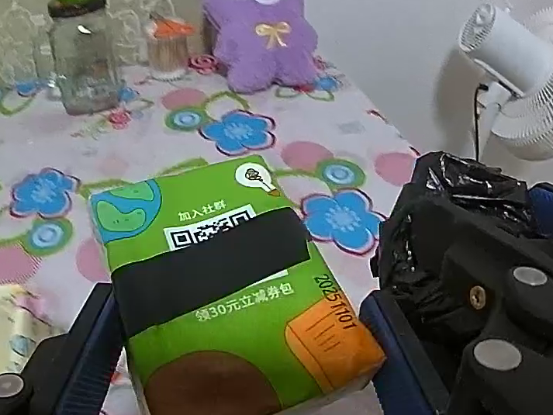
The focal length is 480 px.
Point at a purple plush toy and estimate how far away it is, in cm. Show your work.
Position in the image: (261, 15)
Endpoints: (212, 26), (304, 7)
Size in pixels = √((304 − 212)² + (26 − 7)²) = 94 px
True size ≈ 12.4 cm
Distance from the camera = focal length × true size ÷ size in pixels = 480 × 12.4 ÷ 94 = 63.3 cm
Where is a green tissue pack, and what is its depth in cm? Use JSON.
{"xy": [226, 295], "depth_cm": 10.4}
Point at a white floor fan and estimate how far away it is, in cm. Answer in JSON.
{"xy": [544, 78], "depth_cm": 65.7}
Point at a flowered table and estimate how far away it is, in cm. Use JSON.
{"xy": [49, 188], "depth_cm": 45.4}
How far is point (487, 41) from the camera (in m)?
0.646
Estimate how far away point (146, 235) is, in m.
0.116
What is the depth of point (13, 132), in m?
0.545
